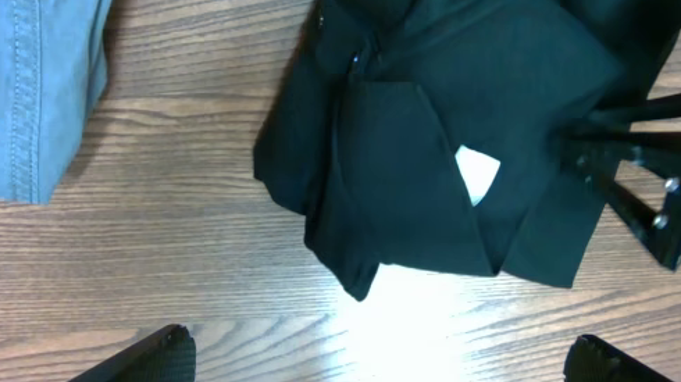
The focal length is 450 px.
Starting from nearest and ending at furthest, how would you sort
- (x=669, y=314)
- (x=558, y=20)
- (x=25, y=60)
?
(x=25, y=60) < (x=558, y=20) < (x=669, y=314)

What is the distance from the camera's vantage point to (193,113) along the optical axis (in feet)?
0.95

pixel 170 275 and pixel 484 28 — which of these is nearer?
pixel 484 28

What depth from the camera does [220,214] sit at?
311 millimetres

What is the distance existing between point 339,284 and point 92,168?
0.586 ft

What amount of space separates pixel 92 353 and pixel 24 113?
0.20 metres

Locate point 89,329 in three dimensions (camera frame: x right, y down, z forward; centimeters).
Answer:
(-17.8, 9.9, 33.8)

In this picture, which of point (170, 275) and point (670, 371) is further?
point (670, 371)

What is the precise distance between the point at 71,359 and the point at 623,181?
0.42 meters

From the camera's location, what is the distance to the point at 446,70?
25.4cm

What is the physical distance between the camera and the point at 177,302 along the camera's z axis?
332 mm

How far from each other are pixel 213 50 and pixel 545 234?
245 millimetres

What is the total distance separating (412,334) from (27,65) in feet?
0.94

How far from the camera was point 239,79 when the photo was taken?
28.4cm

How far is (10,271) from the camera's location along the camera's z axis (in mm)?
324

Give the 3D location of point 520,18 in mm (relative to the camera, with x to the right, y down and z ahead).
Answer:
(101, -97, 244)

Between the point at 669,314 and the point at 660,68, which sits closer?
the point at 660,68

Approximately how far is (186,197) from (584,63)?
0.26 metres

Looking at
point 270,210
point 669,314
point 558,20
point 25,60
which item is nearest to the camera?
point 25,60

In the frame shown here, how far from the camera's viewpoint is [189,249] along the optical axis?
1.047 feet

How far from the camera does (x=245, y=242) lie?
31.7 centimetres

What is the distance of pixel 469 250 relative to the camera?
0.914 feet

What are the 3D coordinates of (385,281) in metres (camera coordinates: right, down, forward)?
(0.033, 0.065, 0.326)
